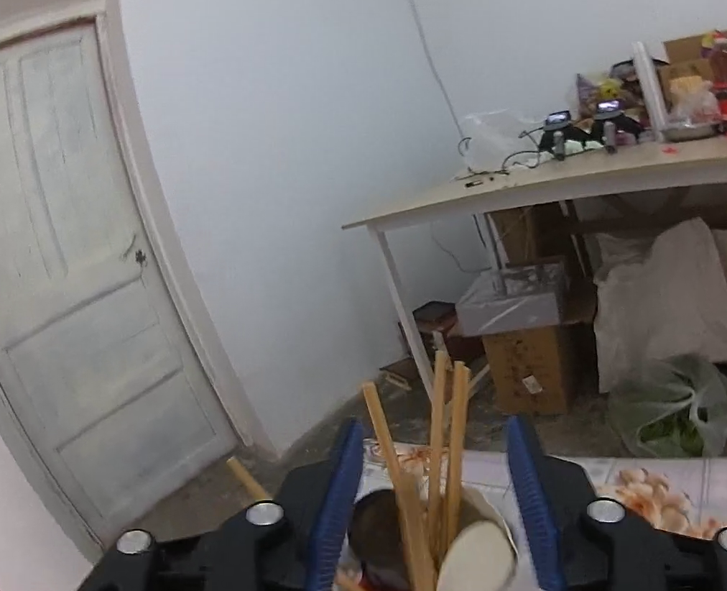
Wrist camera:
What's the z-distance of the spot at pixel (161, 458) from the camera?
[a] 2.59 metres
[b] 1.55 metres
b
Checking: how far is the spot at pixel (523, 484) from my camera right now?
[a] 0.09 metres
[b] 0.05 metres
a
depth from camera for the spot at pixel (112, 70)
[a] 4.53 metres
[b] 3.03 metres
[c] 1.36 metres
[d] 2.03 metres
c
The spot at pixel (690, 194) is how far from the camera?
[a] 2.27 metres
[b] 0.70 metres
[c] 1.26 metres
c
